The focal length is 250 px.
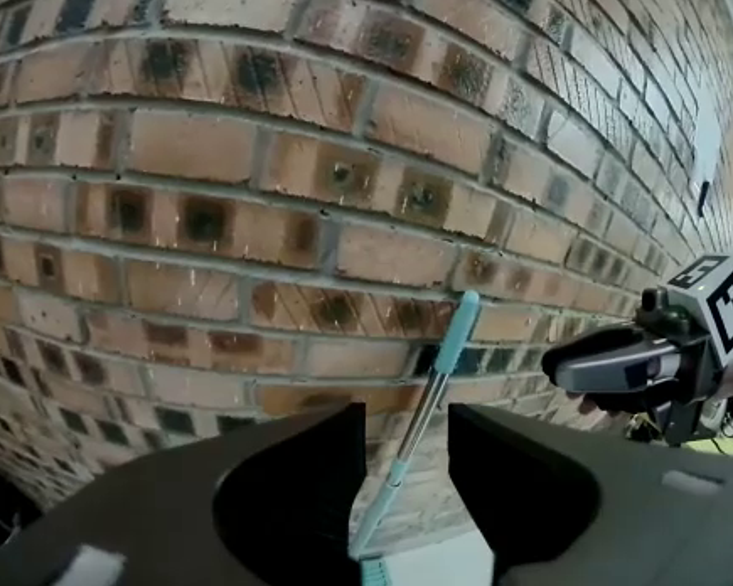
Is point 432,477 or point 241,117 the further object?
point 432,477

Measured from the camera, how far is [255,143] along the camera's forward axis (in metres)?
0.171

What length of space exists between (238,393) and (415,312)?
215mm

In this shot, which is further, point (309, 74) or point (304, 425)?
point (309, 74)

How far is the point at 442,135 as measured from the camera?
190mm

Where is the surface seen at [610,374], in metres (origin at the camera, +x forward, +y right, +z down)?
(0.135, 0.181, 0.064)

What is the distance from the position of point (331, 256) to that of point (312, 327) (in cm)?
7.4

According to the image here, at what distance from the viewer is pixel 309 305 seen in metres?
0.237

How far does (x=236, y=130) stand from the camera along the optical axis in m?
0.164

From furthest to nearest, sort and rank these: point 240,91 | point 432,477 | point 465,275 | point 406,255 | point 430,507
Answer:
point 430,507 → point 432,477 → point 465,275 → point 406,255 → point 240,91

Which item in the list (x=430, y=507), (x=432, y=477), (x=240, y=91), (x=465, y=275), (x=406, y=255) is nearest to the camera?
(x=240, y=91)

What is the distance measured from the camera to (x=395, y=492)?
359 millimetres

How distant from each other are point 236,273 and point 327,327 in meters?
0.098

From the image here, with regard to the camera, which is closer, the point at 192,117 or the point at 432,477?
the point at 192,117

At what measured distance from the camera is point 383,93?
6.67 inches

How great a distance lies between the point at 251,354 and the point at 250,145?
0.190m

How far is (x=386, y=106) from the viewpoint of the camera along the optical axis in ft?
0.573

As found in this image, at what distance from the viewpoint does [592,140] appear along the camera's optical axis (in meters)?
0.209

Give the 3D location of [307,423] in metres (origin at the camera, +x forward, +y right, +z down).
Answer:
(0.075, -0.019, 0.041)

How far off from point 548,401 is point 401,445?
0.352 meters

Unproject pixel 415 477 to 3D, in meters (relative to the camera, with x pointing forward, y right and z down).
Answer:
(0.437, 0.087, 0.369)

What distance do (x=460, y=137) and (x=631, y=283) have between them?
481mm

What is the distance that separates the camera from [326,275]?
228 mm
